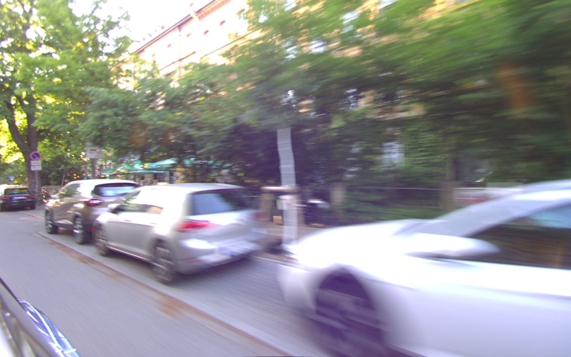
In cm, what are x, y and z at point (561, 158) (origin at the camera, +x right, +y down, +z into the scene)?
(521, -34, 551)

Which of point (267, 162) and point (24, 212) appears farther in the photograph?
point (24, 212)

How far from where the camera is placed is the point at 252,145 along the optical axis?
32.7 ft

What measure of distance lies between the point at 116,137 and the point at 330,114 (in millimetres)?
8441

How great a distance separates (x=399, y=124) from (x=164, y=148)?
10.2m

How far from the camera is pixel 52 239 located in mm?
8068

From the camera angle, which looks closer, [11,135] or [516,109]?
[516,109]

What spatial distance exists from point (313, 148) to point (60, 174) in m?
34.7

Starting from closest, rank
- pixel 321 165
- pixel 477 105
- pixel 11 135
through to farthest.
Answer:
pixel 477 105
pixel 321 165
pixel 11 135

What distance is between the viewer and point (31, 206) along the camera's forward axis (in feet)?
58.6

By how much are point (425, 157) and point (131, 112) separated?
12.6 m

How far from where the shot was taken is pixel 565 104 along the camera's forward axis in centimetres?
579

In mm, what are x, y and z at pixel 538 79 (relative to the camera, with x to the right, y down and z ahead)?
(4399, -1633, 5078)

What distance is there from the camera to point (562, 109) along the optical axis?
537cm

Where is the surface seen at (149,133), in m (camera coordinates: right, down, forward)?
(-5.25, -1.69, 11.82)

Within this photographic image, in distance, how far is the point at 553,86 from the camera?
5818 millimetres

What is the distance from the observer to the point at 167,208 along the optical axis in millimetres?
4465

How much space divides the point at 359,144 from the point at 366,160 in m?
0.90

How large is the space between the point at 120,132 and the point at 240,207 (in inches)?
356

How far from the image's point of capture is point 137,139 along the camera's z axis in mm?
11765

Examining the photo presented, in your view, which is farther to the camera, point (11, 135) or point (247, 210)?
point (11, 135)

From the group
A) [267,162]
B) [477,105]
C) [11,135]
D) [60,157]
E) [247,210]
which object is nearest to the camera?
[247,210]

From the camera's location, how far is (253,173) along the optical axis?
10.3 metres
